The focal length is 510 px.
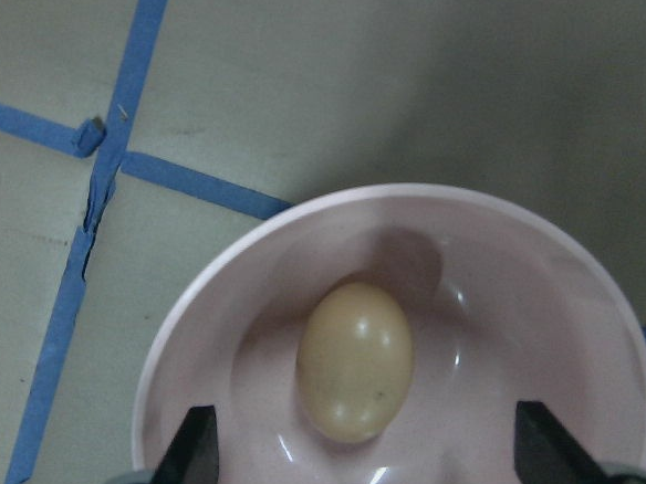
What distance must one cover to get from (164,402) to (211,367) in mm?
25

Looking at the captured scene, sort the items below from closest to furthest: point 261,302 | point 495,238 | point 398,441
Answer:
point 495,238
point 261,302
point 398,441

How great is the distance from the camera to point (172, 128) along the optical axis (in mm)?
187

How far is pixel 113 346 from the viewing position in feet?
0.656

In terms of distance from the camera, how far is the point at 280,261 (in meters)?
0.172

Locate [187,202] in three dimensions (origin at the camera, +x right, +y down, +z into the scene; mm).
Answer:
(-51, -15, 192)

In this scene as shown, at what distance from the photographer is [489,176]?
0.639 feet

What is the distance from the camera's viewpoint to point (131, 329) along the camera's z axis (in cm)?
19.9

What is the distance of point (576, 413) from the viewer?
6.66 inches

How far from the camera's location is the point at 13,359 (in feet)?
0.653

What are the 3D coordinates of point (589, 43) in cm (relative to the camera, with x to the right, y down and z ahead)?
(9.9, -7.4, 18.8)

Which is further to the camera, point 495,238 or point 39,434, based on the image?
point 39,434

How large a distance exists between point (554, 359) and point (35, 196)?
194 mm

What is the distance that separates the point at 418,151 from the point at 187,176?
0.087 m

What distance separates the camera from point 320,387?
0.572 ft

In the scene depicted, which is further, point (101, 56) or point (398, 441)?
point (398, 441)

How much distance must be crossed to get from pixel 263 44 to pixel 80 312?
4.82 inches

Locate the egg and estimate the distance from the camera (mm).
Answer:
(355, 360), 171 mm
